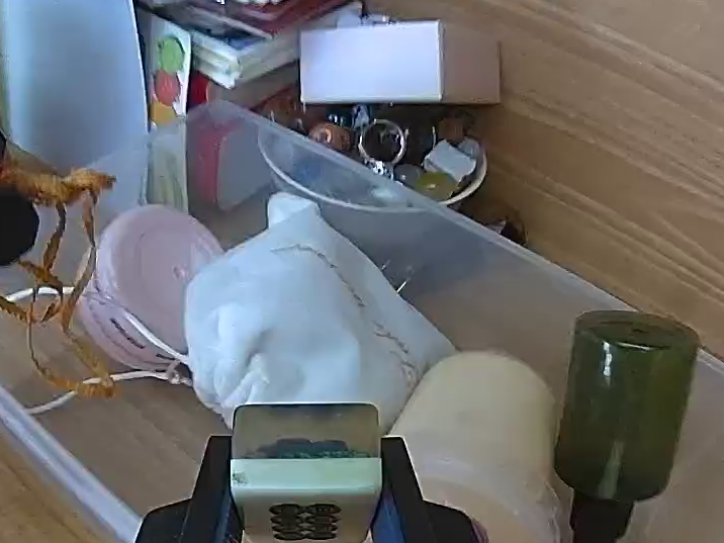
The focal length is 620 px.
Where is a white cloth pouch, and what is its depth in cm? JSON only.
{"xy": [300, 322], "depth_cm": 20.0}
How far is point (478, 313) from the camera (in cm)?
23.6
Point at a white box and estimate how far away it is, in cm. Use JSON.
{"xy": [396, 64], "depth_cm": 24.1}
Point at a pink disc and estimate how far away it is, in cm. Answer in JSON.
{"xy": [149, 281], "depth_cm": 21.9}
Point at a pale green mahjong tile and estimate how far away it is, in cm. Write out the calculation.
Location: (305, 473)
Edges: (231, 473), (381, 473)
Span in pixels = 381 - 231 = 150 px
Actual span: about 2.4 cm
Depth = focal length * actual span / span in pixels = 620 * 2.4 / 150 = 9.9 cm
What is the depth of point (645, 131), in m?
0.253
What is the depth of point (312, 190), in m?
0.263
